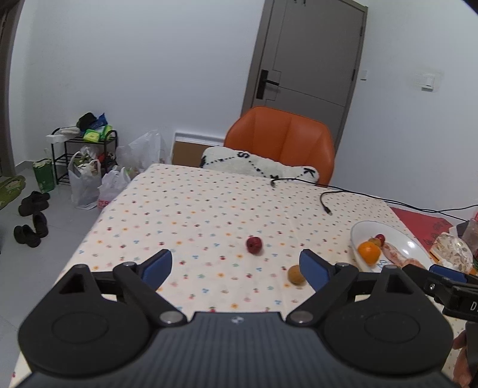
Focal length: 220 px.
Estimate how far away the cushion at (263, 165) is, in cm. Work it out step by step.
True size ≈ 46.6 cm
Edges: (202, 155), (318, 174)
Apparent size = sqrt((318 - 202)^2 + (174 - 155)^2) = 118 px
Depth = focal length * true size / apparent size = 220 * 46.6 / 118 = 86.9 cm
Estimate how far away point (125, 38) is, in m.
1.227
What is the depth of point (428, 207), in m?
0.783
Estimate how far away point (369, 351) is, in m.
0.039
